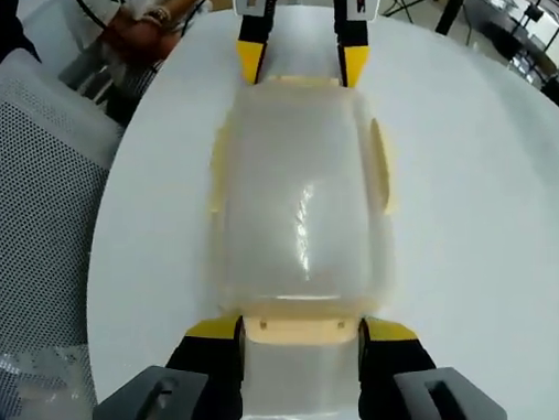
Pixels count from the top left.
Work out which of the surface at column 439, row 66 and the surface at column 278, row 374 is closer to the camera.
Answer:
the surface at column 278, row 374
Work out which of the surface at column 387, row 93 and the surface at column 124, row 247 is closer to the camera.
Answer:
the surface at column 124, row 247
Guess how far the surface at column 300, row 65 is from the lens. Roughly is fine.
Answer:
20 centimeters
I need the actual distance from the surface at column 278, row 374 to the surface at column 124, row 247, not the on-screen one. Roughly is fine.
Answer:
13 centimeters
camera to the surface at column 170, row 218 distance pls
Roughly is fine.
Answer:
15 centimeters
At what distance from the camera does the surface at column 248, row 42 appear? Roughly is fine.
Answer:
14 centimeters
